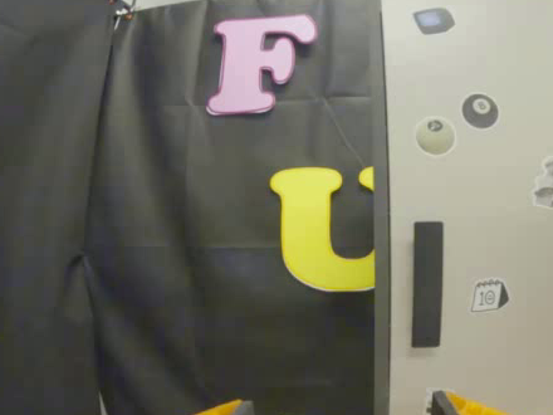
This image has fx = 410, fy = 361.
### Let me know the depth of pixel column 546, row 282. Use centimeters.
about 36.6 cm

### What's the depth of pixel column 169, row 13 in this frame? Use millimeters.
about 1070 mm

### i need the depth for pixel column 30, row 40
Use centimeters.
about 82.0 cm

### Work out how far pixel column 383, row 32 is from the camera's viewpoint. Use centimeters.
about 42.8 cm

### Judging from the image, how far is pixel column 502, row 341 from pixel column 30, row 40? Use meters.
about 1.206 m

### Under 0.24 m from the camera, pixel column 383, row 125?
no

